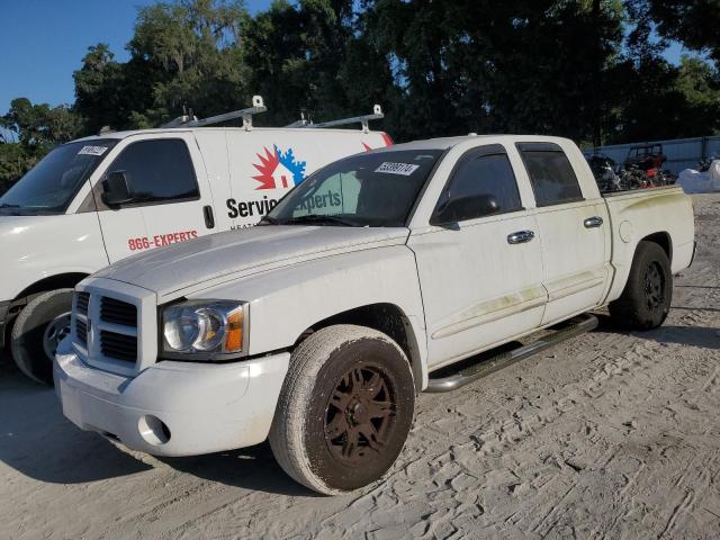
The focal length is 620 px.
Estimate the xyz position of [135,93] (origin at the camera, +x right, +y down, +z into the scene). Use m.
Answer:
(-18.80, -14.75, 51.84)

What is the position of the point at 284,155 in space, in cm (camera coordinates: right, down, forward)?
(-84, -126, 682)

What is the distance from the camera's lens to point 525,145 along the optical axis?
4.52 m

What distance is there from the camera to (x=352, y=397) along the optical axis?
3045 mm

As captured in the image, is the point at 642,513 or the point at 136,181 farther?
the point at 136,181

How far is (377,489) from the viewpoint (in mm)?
3102

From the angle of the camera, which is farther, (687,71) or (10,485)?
(687,71)

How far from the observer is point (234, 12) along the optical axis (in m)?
49.8

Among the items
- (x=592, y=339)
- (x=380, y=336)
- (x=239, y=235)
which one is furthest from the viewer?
(x=592, y=339)

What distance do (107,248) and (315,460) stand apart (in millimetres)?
3257

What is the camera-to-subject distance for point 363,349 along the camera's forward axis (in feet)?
9.87

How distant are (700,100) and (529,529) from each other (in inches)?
1548

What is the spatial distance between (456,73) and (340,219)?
25.8 meters

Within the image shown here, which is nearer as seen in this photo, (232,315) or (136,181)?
(232,315)

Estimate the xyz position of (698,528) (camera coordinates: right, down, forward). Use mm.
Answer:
(1450, 1107, 2654)

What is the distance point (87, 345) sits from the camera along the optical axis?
3225 mm

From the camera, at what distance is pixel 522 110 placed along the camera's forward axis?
26.5m

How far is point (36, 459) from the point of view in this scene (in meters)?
3.74

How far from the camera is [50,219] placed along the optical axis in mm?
4980

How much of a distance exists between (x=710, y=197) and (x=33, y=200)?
55.6 ft

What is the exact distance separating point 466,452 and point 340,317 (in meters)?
1.03

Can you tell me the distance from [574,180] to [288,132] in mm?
3398

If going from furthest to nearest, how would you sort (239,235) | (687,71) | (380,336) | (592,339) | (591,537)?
(687,71) > (592,339) > (239,235) > (380,336) > (591,537)
